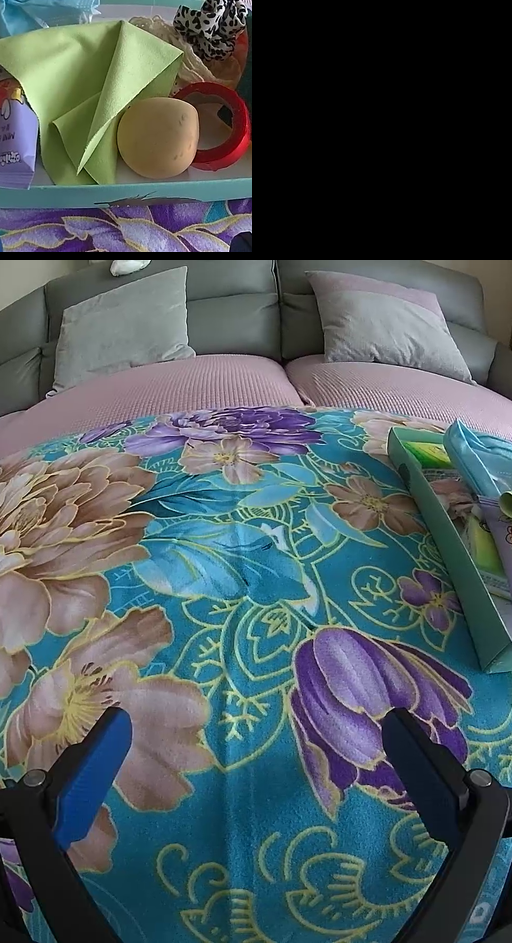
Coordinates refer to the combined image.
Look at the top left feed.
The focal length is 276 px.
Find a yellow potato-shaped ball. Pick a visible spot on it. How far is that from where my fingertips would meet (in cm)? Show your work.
Where the fingertips would meet: pixel (115, 228), depth ≈ 12.9 cm
Yellow potato-shaped ball: pixel (158, 137), depth ≈ 14.9 cm
Ahead = object depth − fingertip depth = 14.9 − 12.9 = 2.0 cm
Right of the fingertips ≈ 2.3 cm
Down from the fingertips ≈ -4.4 cm
Distance = √(ahead² + right² + down²) = √(2.0² + 2.3² + (-4.4)²) = 5.4 cm
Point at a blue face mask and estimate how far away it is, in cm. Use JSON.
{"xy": [37, 9], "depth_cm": 17.8}
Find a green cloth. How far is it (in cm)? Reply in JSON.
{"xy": [95, 73], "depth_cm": 17.2}
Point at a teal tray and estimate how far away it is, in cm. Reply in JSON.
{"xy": [198, 192], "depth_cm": 14.3}
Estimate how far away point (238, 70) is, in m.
0.18
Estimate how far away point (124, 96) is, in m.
0.15
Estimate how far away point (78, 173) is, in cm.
16.2
